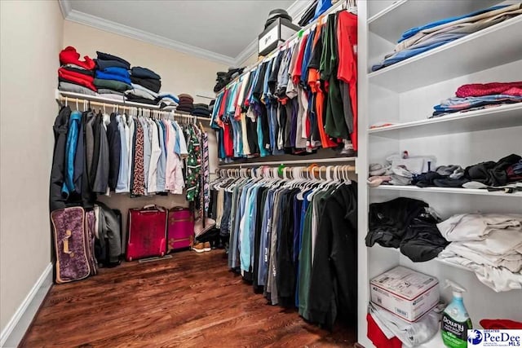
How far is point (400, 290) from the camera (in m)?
1.21
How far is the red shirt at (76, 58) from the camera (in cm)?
240.2
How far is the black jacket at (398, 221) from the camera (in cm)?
123.6
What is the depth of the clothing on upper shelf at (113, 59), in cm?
257.2
